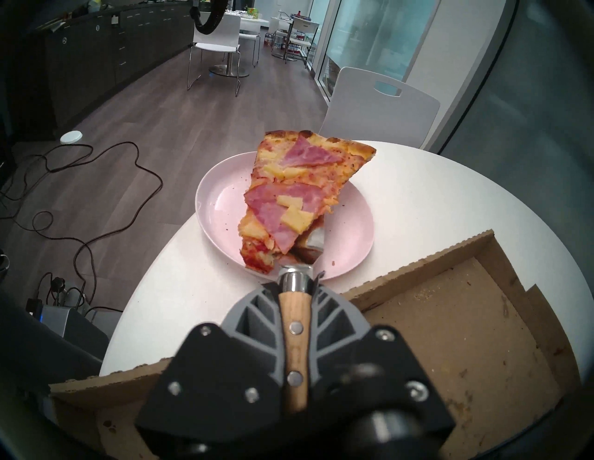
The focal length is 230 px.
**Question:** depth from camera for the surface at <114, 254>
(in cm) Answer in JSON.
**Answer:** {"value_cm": 93.2}

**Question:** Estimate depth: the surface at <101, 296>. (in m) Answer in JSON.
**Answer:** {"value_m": 0.800}

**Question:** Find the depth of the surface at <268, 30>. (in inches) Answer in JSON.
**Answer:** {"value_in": 169.5}

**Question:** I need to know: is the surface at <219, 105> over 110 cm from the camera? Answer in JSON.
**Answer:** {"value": true}

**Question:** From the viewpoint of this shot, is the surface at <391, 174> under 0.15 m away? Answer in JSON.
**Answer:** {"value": false}

